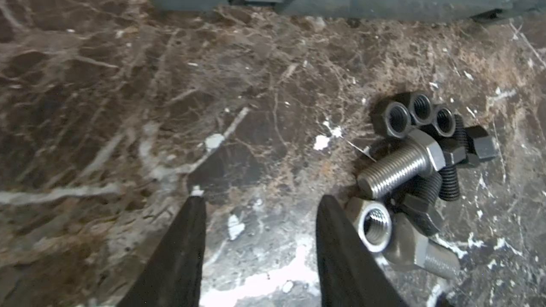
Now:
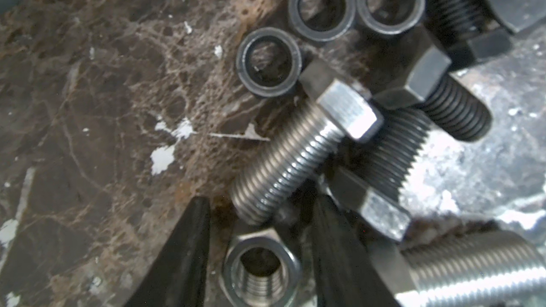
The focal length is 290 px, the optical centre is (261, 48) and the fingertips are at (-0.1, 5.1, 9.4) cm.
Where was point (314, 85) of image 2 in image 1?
[417, 141]
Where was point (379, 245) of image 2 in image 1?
[426, 233]
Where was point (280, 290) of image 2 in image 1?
[379, 241]
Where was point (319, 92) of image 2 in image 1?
[424, 144]
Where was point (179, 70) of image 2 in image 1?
[344, 99]
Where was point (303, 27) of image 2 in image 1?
[413, 112]
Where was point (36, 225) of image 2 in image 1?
[235, 146]
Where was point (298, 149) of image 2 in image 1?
[404, 167]
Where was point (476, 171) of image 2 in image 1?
[447, 219]
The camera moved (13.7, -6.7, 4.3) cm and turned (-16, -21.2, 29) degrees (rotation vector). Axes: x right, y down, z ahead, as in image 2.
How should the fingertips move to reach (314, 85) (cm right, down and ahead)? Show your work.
In image 1: (417, 141)
Lens distortion: small
Corrected for the turn = (417, 141) rotated by (16, 21.2, -29) degrees = (609, -72)
Disparity in x = 609 - 314 = 295 px
Pixels from centre = 609 - 261 = 348 px
Depth = (focal length · move right - pixels from centre · move ahead) / disparity = (290 · 13.7 - 348 · 4.3) / 295 = (3973 - 1496.4) / 295 = 2476.6 / 295 = 8.4 cm
Right of the camera = (x - centre x) · depth / focal length = (314 - 261) · 8.4 / 290 = 1.5 cm
Down from the camera = (y - centre y) · depth / focal length = (85 - 48) · 8.4 / 290 = 1.1 cm
Offset = (right, down, depth) - fingertips = (1.5, 1.1, 8.4) - (-0.1, 5.1, 9.4) = (1.6, -4.0, -1.0) cm
If I closed now, would that point be between the fingertips? no
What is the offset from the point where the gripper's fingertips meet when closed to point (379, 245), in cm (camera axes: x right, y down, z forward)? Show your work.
In image 1: (426, 233)
Lens distortion: small
Corrected for the turn = (426, 233) rotated by (16, 21.2, -29) degrees = (662, 29)
Disparity in x = 662 - 379 = 283 px
Pixels from centre = 662 - 261 = 401 px
Depth = (focal length · move right - pixels from centre · move ahead) / disparity = (290 · 13.7 - 401 · 4.3) / 283 = (3973 - 1724.3) / 283 = 2248.7 / 283 = 7.9 cm
Right of the camera ≈ 3.3 cm
Down from the camera ≈ 5.1 cm
Offset = (right, down, depth) - fingertips = (3.3, 5.1, 7.9) - (-0.1, 5.1, 9.4) = (3.4, 0.0, -1.5) cm
If I closed now, would that point be between the fingertips? maybe
